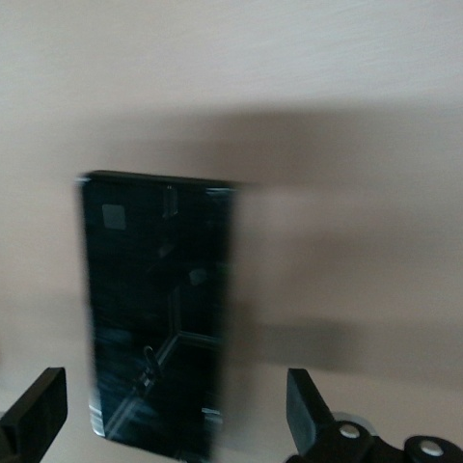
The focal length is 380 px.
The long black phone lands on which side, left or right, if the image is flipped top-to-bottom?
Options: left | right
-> left
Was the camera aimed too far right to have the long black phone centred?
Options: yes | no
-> yes
